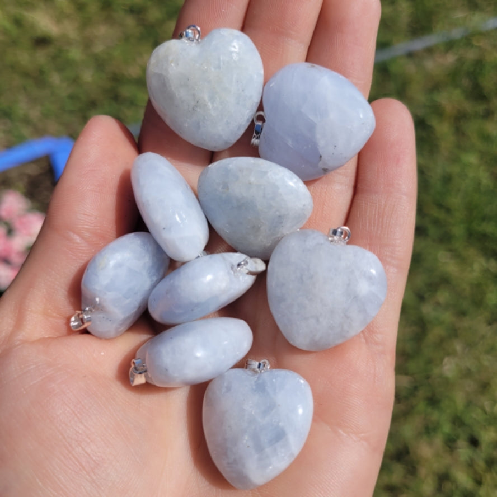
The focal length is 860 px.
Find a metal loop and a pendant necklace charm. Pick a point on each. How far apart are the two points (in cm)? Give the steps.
Metal loop: pixel (257, 128), depth: about 17.1 cm
Pendant necklace charm: pixel (256, 421), depth: about 15.2 cm
Difference in the image plane: about 5.4 cm
Depth difference = 17.1 - 15.2 = 1.9 cm
Distance = sqrt(difference in the image plane^2 + depth difference^2) = sqrt(5.4^2 + 1.9^2) = 5.7 cm
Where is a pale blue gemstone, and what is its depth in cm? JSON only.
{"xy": [207, 86], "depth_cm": 16.5}
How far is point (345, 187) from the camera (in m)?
0.17
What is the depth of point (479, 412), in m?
0.20
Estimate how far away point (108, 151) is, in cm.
16.2
